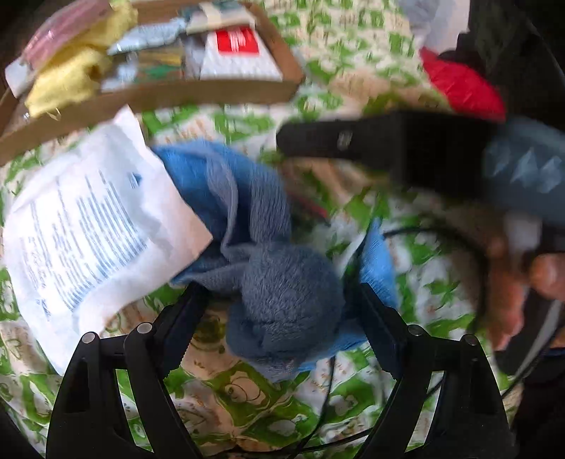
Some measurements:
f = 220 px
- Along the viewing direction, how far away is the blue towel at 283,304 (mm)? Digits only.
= 79
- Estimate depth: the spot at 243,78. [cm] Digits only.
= 12.7
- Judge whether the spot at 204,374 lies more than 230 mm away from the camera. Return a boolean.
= False
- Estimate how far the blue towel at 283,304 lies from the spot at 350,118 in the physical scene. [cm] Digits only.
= 7.4
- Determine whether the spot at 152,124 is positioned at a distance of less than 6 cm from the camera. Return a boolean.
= False
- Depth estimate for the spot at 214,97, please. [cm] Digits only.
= 13.9
